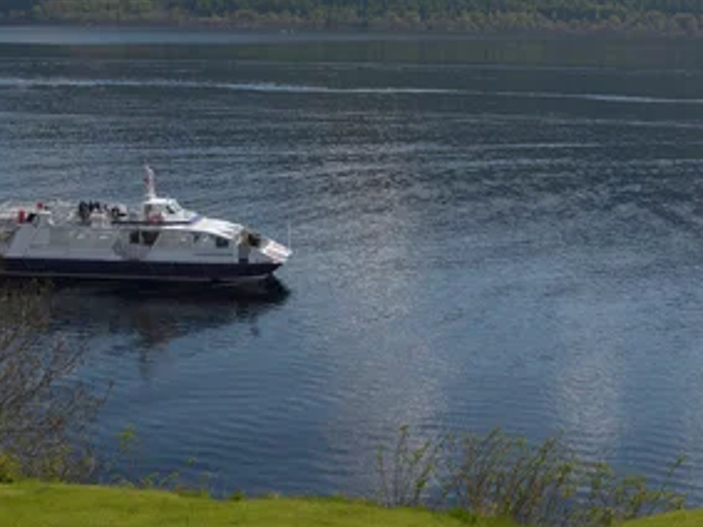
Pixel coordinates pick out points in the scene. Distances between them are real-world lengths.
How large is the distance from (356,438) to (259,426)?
4.94m

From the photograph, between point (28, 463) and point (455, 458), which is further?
point (455, 458)

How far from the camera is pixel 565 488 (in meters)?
59.2

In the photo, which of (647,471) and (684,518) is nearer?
(684,518)

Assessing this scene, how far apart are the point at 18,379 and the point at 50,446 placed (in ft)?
9.99

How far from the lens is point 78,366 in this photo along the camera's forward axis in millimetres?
78559

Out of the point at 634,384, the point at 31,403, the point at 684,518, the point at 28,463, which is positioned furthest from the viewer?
the point at 634,384

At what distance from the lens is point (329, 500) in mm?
37709

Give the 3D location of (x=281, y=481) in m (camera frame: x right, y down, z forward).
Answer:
(-3.00, 9.29, 60.82)

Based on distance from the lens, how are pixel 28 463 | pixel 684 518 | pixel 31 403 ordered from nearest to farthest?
1. pixel 684 518
2. pixel 28 463
3. pixel 31 403

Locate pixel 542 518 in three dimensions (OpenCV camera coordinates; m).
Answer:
(6.64, 8.88, 50.53)

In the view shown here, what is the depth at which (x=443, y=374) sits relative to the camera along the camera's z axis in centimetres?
7845

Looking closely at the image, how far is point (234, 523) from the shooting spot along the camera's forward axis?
32286mm

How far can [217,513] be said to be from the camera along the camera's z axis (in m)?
33.7

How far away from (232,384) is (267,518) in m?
42.9

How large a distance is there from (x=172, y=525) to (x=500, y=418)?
41.0 meters

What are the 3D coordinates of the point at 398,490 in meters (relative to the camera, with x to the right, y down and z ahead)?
(1.89, 9.30, 58.64)

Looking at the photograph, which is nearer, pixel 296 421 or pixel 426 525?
pixel 426 525

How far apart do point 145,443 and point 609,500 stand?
21025 millimetres

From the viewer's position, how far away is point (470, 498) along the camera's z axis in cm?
4800

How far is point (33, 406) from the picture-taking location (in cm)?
6258

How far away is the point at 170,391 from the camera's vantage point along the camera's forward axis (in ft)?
245

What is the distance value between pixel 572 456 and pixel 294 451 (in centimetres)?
1254
